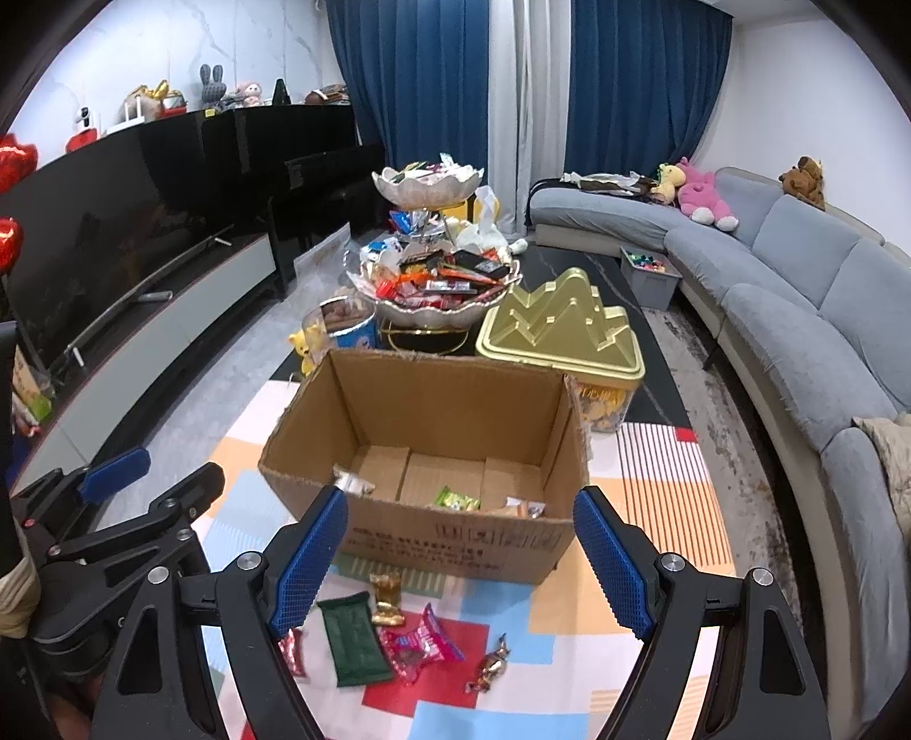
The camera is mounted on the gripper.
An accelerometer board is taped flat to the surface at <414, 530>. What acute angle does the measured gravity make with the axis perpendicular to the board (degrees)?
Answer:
About 88°.
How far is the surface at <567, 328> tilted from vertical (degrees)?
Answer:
About 21°.
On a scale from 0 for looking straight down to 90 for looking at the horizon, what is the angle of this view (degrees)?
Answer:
About 52°.
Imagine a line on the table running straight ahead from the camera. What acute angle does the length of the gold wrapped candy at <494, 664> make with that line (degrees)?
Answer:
About 39°.
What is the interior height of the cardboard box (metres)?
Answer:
About 0.137m.
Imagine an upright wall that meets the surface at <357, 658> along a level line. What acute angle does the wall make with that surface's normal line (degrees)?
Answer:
About 4°.
